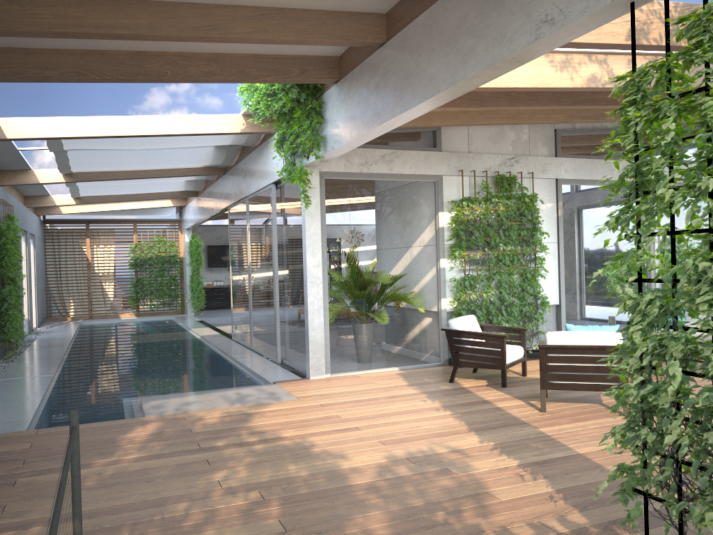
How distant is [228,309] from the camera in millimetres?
21862

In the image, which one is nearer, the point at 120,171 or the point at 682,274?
the point at 682,274

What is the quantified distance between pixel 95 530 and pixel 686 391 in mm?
3171

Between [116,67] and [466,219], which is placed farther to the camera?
[466,219]

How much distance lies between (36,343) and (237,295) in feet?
14.9

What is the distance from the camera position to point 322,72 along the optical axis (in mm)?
6529

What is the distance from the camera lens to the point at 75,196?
1494 cm

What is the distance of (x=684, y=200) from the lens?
2.80 meters

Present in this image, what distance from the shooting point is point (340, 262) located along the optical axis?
8.08 meters

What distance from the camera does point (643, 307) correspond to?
297 centimetres

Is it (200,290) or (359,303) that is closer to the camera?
(359,303)

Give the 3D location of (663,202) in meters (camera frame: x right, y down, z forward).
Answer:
(1.40, -0.30, 2.81)

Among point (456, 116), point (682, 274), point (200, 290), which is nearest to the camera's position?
point (682, 274)

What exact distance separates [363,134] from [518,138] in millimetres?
3914

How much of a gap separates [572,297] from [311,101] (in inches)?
202

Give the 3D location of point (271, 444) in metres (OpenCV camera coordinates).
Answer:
(-0.70, 1.44, 5.04)

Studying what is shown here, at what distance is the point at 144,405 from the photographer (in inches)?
263

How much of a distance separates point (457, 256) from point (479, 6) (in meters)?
4.66

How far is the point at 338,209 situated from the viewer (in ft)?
26.5

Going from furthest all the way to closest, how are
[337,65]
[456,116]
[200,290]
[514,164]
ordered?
[200,290]
[514,164]
[456,116]
[337,65]

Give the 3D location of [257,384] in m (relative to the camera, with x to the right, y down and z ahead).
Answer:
(-1.30, 1.53, 8.06)

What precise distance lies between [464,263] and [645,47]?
4.01m

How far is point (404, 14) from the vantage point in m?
5.17
